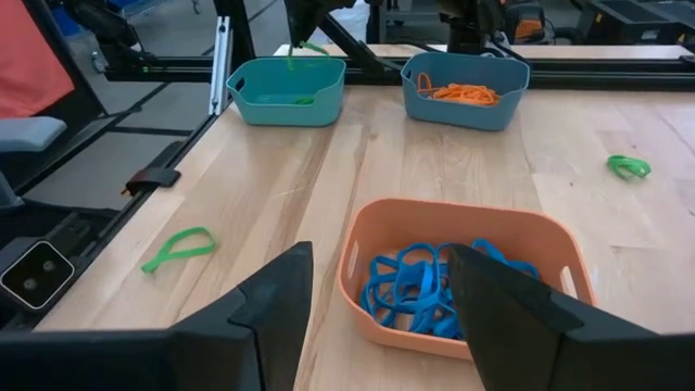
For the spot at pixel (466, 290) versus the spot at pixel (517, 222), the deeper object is the spot at pixel (517, 222).
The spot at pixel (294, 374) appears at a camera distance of 3 inches.
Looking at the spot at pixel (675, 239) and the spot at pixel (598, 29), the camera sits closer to the spot at pixel (675, 239).
